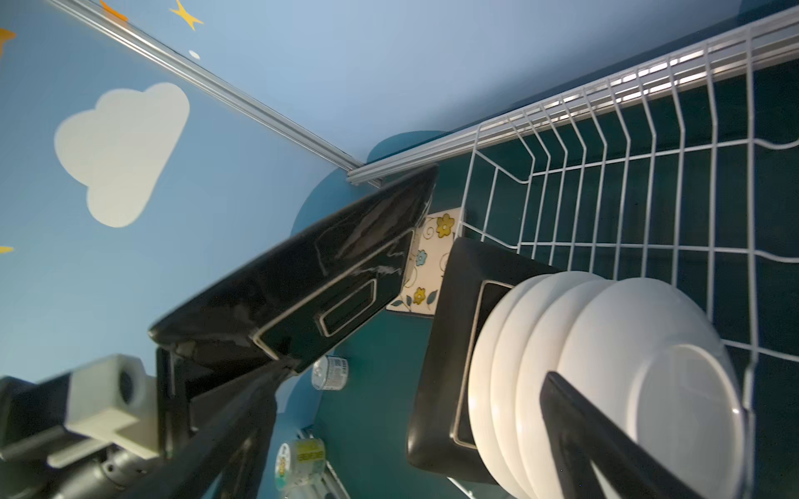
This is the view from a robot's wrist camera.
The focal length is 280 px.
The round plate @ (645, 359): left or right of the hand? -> Right.
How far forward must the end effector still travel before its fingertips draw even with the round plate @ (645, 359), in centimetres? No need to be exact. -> 8 cm.
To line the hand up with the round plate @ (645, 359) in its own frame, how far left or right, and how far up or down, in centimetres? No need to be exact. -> Right 18 cm, then down 8 cm.
